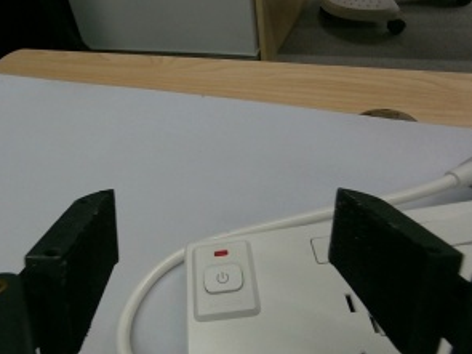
Could you estimate how far the power button seen at (x=221, y=274) is from the camera? A rough figure will do.
=> 16 centimeters.
Please report the distance between the lens and the white power strip seen at (x=284, y=327). A rough figure will do.
=> 14 centimeters.
